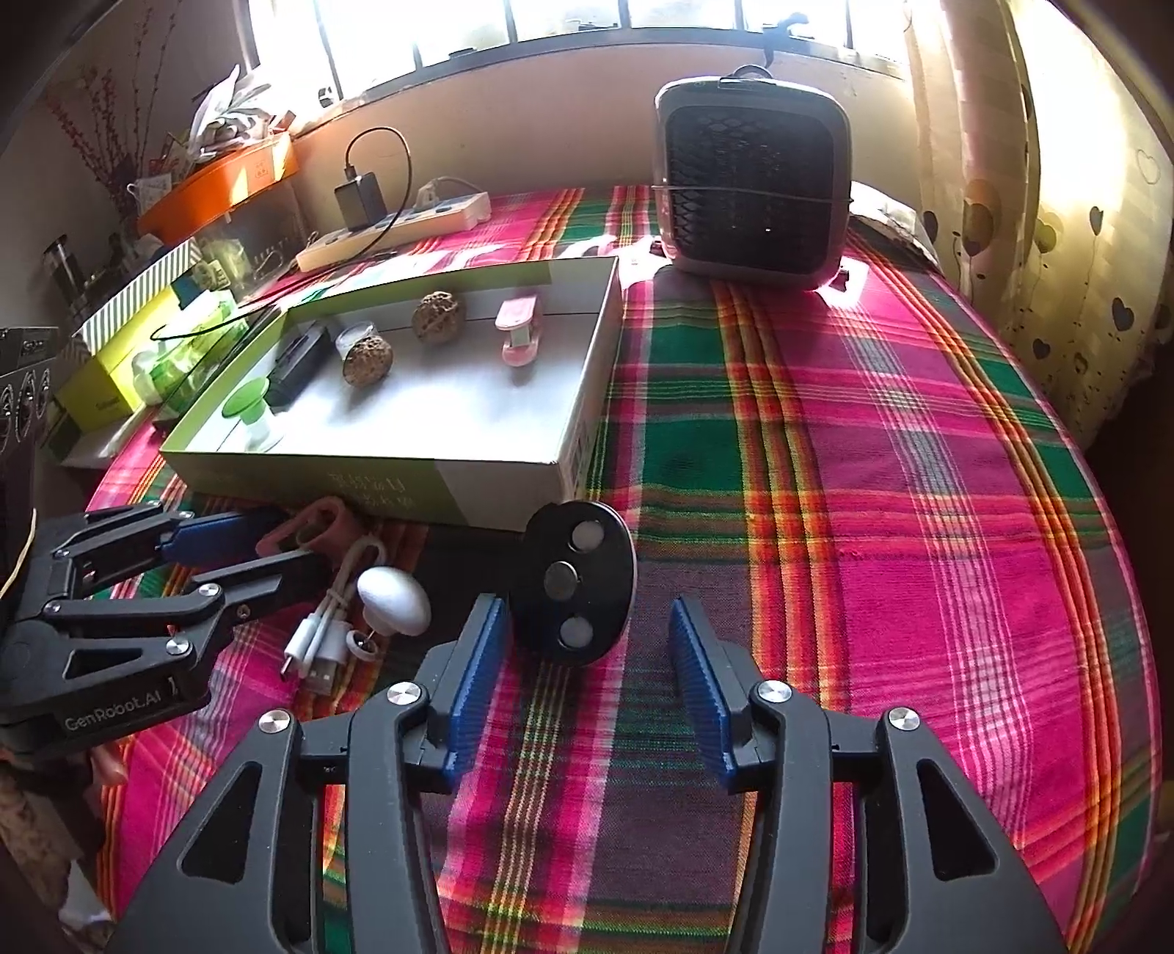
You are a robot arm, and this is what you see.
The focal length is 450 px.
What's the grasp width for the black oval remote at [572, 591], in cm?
3.1
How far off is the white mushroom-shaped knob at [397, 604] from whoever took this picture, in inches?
4.6
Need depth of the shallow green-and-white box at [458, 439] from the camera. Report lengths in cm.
18.5
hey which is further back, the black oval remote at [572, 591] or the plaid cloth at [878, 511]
plaid cloth
